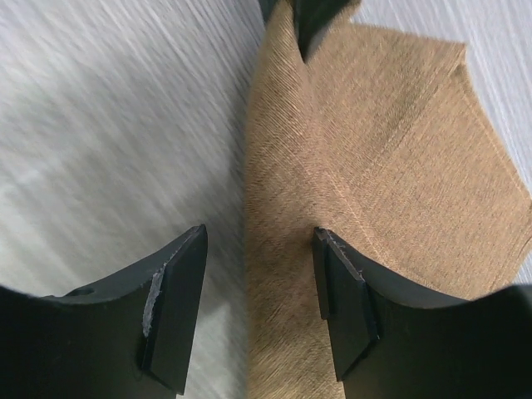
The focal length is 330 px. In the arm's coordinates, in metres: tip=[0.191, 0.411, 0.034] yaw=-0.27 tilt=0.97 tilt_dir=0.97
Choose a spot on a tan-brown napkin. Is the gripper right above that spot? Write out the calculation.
Tan-brown napkin: at (374, 145)
Spot straight below the gripper: (258, 237)
Gap right in the image ≈ 0.081 m
Gap up in the image ≈ 0.052 m
Image right, in the arm's axes = (cos(yaw), sin(yaw)) = (cos(-0.27), sin(-0.27)) = (0.964, -0.267)
Image up, in the arm's axes = (-sin(yaw), cos(yaw)) = (0.267, 0.964)
Move = gap right * image right + gap up * image up = 0.081 * (0.964, -0.267) + 0.052 * (0.267, 0.964) = (0.092, 0.029) m
New position = tip + move = (0.191, 0.411) + (0.092, 0.029) = (0.283, 0.440) m
Distance to move = sqrt(0.092^2 + 0.029^2) = 0.096 m
Lined up (within 0.02 m)? 0.096 >= 0.02, so no
